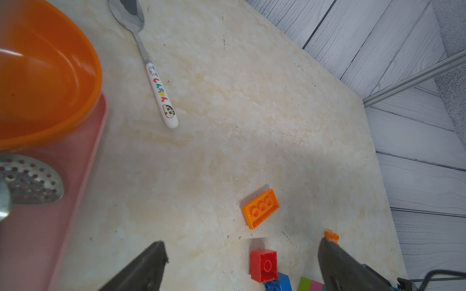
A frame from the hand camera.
With respect to the fingers, the orange bowl at pixel 45,75 is located on the left.
Pointing the TCP at the spoon at pixel 162,93 means moving it in the image up.
Projected onto the approach axis, the distance from the fingertips to the orange bowl at pixel 45,75 comes to 0.097 m.
The pink tray at pixel 62,201 lies roughly 0.157 m from the fingertips.
